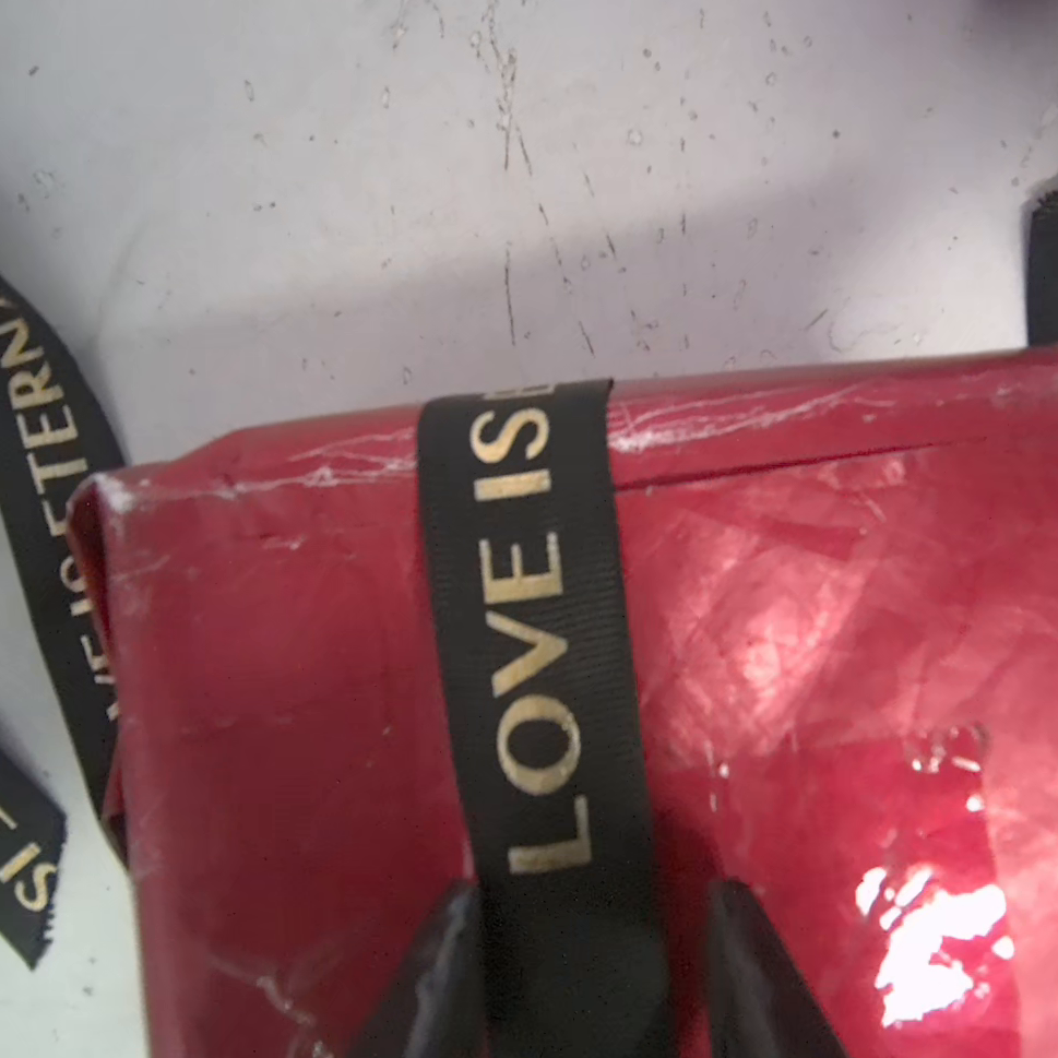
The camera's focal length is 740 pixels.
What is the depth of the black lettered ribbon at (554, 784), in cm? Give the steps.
Physical span ~ 2.3 cm
Endpoints: (461, 794), (646, 775)
Span in the image = sqrt((646 - 461)**2 + (794 - 775)**2) = 186 px
Distance = focal length * physical span / span in the image = 740 * 2.3 / 186 = 9.2 cm
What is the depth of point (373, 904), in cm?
9.0
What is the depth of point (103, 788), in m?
0.162
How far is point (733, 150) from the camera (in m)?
0.171
